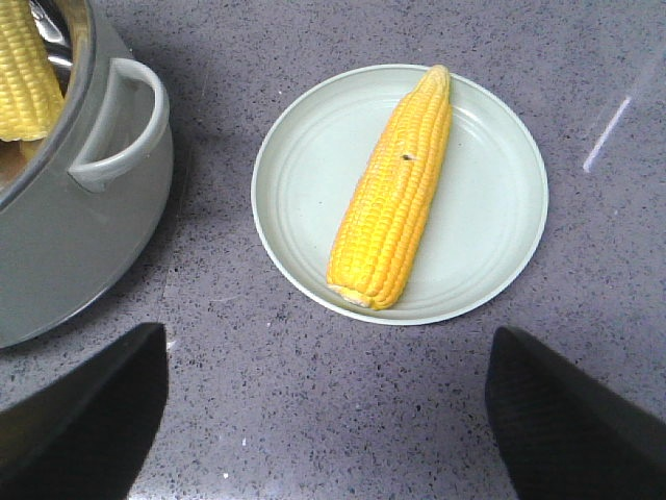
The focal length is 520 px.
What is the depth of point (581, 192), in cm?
37.0
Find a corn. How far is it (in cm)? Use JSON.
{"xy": [380, 231], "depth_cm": 31.2}
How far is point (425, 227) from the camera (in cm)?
35.8
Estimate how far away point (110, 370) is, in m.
0.09
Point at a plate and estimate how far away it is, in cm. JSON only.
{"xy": [486, 221], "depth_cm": 35.4}
